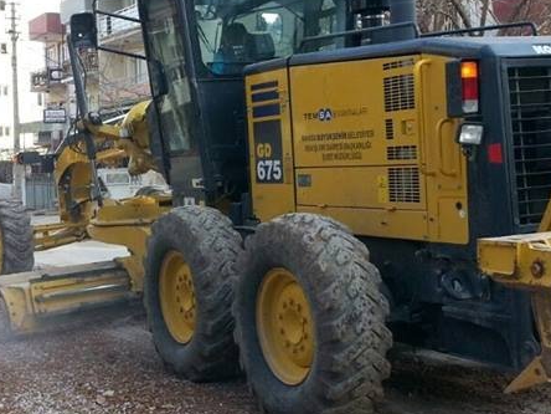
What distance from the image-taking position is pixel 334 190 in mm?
6044

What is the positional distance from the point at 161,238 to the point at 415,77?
2264 millimetres

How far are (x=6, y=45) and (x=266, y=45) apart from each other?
69.2m

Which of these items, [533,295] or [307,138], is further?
[307,138]

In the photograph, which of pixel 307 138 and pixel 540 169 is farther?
pixel 307 138

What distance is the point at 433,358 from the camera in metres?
7.23

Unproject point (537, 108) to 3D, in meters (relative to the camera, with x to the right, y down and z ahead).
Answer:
(1.37, -0.51, 5.26)

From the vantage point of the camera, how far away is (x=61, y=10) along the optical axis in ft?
150

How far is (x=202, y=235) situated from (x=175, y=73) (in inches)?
62.9

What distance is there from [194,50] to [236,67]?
35 cm

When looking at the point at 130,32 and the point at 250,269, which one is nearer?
the point at 250,269

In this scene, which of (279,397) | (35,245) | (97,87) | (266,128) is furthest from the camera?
(97,87)

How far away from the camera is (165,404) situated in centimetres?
618

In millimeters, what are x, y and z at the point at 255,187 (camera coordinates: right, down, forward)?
(-146, -138, 6830)

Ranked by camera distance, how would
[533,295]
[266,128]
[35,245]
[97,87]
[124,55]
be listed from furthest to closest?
[97,87], [35,245], [124,55], [266,128], [533,295]

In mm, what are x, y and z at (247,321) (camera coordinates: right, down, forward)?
(-168, 677, 5796)

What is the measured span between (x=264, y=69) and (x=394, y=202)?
1.50m

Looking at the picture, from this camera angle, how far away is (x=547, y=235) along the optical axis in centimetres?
445

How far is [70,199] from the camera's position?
11.0m

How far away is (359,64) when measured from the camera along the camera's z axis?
5.69m

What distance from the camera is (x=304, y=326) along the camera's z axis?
5.54 meters

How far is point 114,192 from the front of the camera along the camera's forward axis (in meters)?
9.64

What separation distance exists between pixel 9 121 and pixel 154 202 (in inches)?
2742
